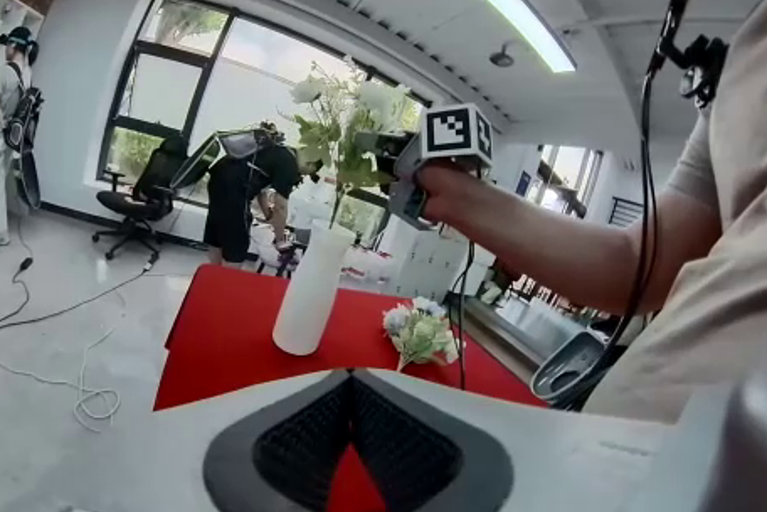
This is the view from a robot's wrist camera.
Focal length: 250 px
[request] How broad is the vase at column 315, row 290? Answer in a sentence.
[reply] Edge to edge, the vase at column 315, row 290 spans 3.3 in.
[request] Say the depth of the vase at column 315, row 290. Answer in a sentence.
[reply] From where the picture was taken, the vase at column 315, row 290 is about 16.3 in away.
